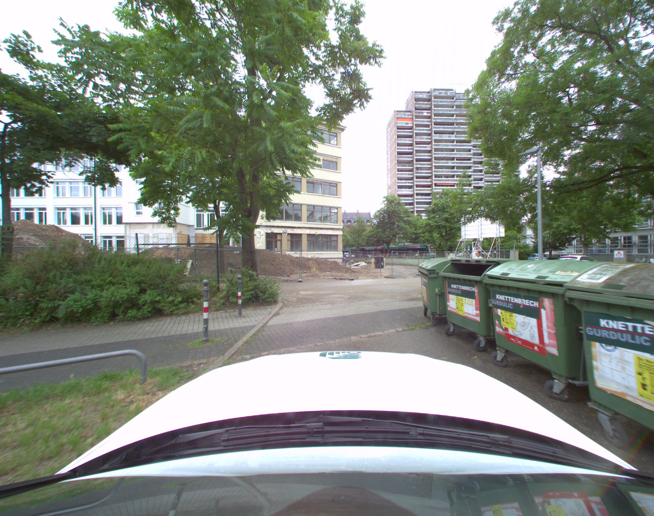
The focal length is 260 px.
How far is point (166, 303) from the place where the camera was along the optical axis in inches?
268

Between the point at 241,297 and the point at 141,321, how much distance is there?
2390 millimetres

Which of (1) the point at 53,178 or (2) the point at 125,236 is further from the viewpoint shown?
(2) the point at 125,236

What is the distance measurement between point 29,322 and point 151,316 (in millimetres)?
2186

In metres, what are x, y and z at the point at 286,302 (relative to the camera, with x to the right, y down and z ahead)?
(-1.31, 1.44, 8.59)

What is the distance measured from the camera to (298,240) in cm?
3671

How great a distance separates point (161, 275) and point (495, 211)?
1266cm

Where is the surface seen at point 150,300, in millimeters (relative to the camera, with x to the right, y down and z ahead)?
(-4266, 1024, 6439)

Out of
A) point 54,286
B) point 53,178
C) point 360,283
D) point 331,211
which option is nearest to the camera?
point 54,286

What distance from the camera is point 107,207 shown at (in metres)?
39.6

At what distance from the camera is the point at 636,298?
1749 millimetres

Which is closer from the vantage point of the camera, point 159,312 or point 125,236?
point 159,312

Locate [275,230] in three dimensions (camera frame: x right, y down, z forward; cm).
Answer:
(-689, -360, 3496)

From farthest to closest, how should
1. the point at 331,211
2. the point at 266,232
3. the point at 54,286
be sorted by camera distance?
1. the point at 331,211
2. the point at 266,232
3. the point at 54,286

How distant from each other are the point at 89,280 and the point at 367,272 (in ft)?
65.9

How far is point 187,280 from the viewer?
7240 millimetres

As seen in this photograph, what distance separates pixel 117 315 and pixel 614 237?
65.7 m

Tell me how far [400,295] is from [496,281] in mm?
6915

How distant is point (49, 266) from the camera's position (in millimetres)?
6093

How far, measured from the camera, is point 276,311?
7130 mm

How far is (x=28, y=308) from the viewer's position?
5821 mm

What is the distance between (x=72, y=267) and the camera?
20.1 feet

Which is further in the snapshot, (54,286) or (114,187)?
(114,187)
